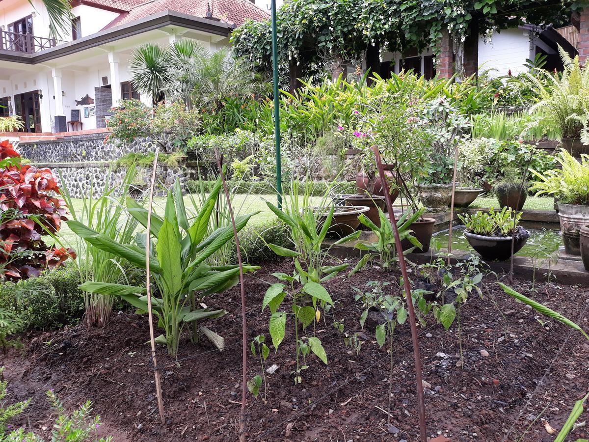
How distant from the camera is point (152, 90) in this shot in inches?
477

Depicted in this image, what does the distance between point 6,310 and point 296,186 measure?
1.71 meters

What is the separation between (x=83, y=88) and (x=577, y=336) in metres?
20.0

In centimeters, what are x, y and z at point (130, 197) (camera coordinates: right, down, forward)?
(-74, -10, 197)

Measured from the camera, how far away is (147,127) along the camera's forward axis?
9.97 meters

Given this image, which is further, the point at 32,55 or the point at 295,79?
the point at 32,55

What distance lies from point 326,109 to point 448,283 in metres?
6.55

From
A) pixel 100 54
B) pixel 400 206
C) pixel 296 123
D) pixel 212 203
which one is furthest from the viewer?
pixel 100 54

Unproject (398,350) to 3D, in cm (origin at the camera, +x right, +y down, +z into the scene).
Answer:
(44, 54, 184)

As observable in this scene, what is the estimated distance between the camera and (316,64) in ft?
37.8

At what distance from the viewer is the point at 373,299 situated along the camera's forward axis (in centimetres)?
210

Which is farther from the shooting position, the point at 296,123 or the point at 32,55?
the point at 32,55

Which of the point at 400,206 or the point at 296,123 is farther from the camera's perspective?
the point at 296,123

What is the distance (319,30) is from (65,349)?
10.2 metres

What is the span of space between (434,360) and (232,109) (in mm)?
9604

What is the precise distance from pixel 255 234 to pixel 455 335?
163cm

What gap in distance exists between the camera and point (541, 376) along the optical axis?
1.69m

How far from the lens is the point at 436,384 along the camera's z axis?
1.59 m

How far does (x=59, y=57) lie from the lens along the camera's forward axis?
15906mm

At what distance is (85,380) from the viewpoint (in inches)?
65.9

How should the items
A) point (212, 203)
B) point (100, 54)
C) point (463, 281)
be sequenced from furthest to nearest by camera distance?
1. point (100, 54)
2. point (463, 281)
3. point (212, 203)

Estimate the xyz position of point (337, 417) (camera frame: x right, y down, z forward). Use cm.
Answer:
(14, 63, 141)

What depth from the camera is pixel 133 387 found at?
161 cm
